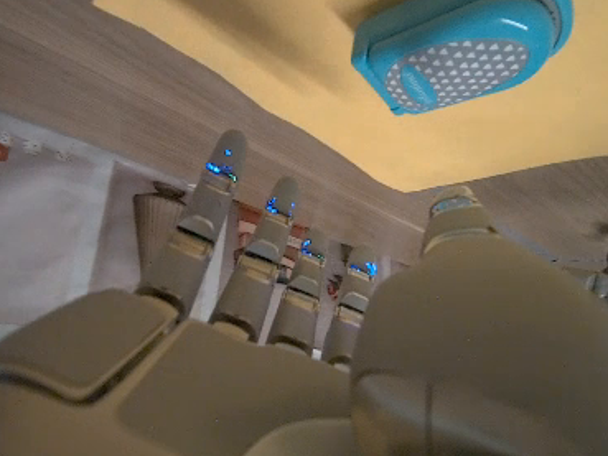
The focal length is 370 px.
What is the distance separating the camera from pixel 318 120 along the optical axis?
0.284m

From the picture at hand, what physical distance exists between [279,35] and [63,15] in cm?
13.1

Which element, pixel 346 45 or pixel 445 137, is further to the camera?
pixel 445 137

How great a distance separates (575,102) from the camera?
0.219 meters

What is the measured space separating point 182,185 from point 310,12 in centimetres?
31.6

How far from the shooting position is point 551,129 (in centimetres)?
24.8

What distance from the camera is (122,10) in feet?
0.706

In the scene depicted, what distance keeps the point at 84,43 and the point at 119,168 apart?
0.196 meters

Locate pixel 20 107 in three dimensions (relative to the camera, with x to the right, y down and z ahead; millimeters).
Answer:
(-264, -102, 352)

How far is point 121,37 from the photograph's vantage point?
0.783 ft

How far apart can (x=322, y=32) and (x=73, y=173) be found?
0.325 m

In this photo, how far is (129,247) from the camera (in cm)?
42.3

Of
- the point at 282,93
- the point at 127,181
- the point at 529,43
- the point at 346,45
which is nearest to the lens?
the point at 529,43

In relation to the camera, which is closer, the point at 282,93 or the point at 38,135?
the point at 282,93

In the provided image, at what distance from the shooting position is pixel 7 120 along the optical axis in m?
0.372

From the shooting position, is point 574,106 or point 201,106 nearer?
point 574,106

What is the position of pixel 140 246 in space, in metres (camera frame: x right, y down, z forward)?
(-0.191, 0.021, 0.429)

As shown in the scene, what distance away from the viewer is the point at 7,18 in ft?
0.787

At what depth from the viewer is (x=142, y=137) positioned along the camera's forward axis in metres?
0.371

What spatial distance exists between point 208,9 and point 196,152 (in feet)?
0.629

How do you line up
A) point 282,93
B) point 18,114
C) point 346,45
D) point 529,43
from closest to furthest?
point 529,43
point 346,45
point 282,93
point 18,114

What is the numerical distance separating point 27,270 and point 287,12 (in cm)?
34.9

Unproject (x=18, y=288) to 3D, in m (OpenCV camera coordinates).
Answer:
(-0.284, 0.057, 0.362)
